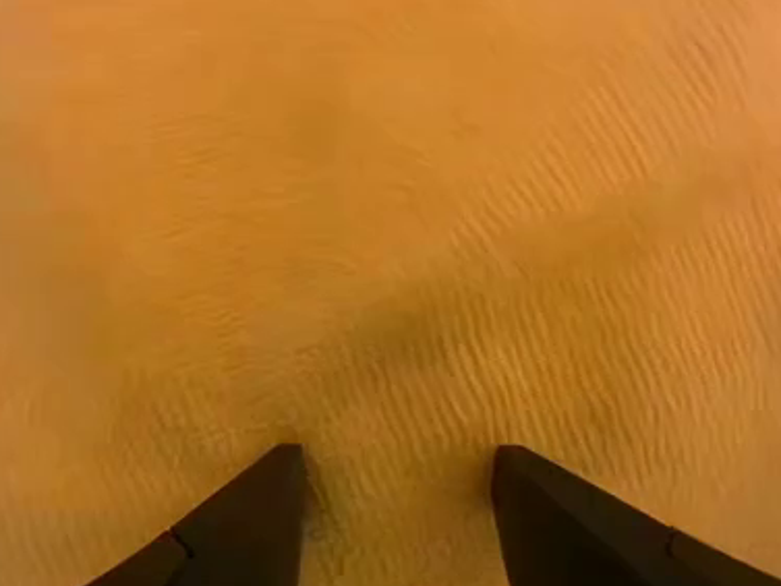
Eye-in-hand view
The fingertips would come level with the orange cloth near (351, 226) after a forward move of 0.5 inches.
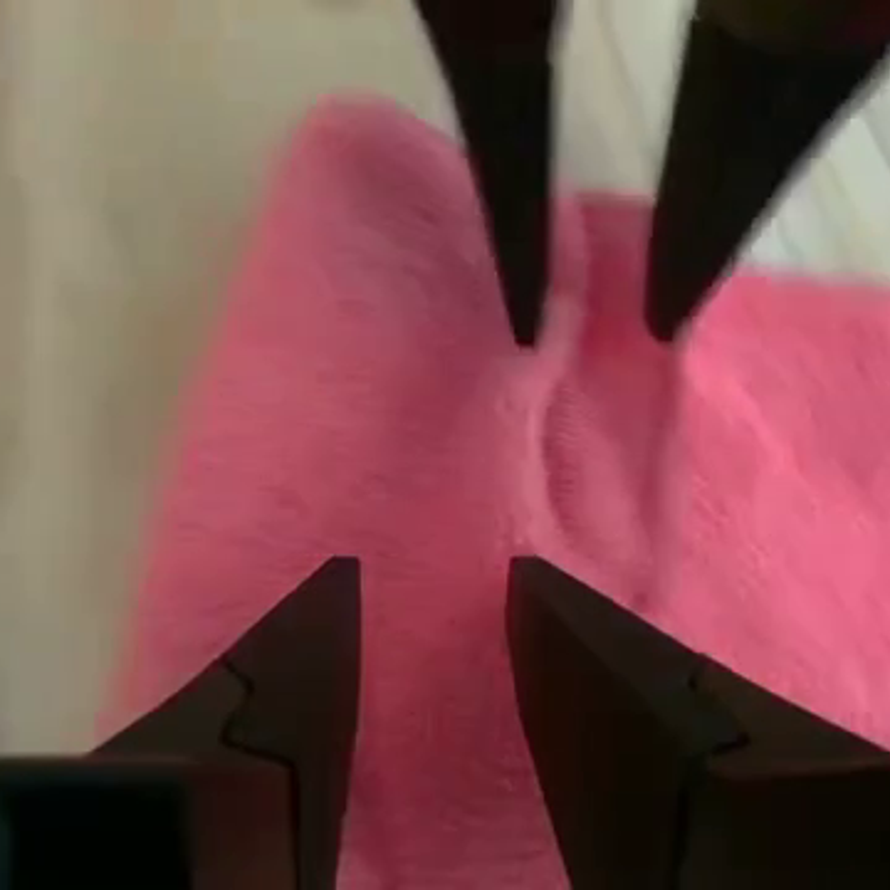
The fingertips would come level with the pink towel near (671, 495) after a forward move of 2.5 inches.
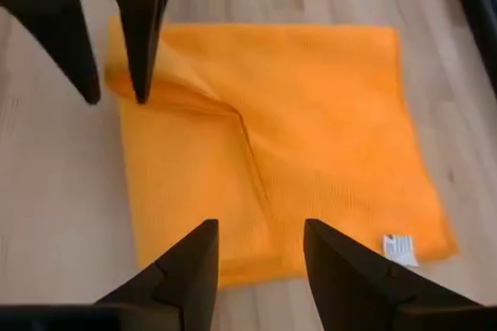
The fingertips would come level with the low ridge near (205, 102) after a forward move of 5.5 inches.
